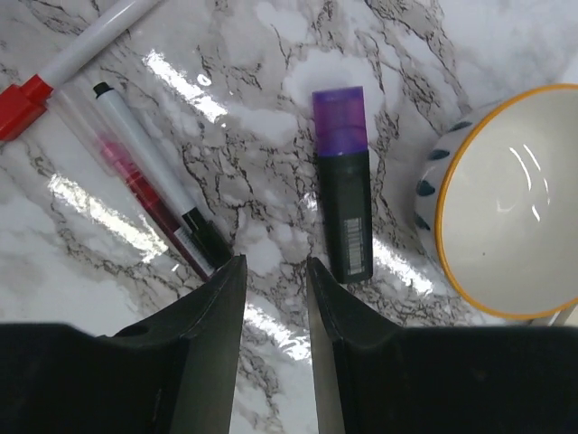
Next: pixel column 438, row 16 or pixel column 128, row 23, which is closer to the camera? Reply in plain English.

Comparing pixel column 438, row 16 with pixel column 128, row 23, the nearer to the camera is pixel column 128, row 23.

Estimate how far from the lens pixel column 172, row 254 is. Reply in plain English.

From the lens, pixel column 172, row 254 is about 19.1 cm away.

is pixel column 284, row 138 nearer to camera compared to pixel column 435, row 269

yes

